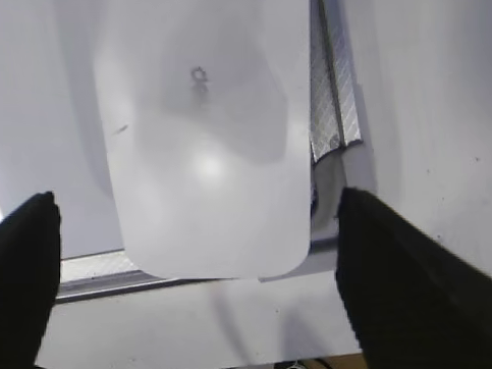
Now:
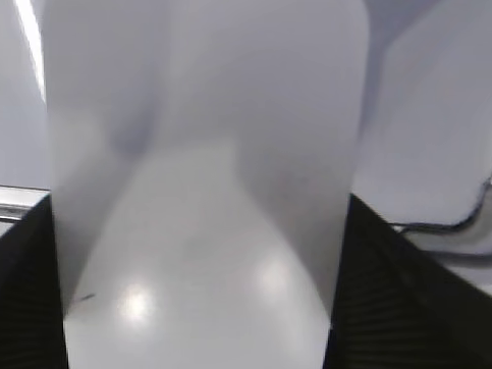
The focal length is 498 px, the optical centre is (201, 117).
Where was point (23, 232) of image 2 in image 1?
on the gripper
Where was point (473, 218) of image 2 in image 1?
[315, 204]
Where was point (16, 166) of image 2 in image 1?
out of view
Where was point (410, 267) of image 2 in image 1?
on the gripper
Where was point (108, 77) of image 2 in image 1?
out of view
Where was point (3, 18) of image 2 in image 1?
out of view
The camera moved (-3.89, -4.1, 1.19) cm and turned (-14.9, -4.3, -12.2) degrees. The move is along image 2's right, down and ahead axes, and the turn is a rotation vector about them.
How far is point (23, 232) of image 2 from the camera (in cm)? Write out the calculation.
Same point in image 1: it moves with the camera, so can't triangulate
Estimated depth ≈ 9.5 cm
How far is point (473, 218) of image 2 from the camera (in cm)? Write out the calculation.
Same point in image 1: (315, 204)
Lens distortion: small
Corrected for the turn = (315, 204) rotated by (14.9, 4.3, 12.2) degrees = (345, 101)
Disparity in x = 345 - 473 = -128 px
Pixels from centre = 345 - 201 = 144 px
Depth = (focal length * move right - pixels from centre * move ahead) / disparity = (498 * (-3.89) - 144 * 1.19) / (-128) = (-1937.22 - 171.36) / (-128) = -2108.58 / (-128) = 16.5 cm
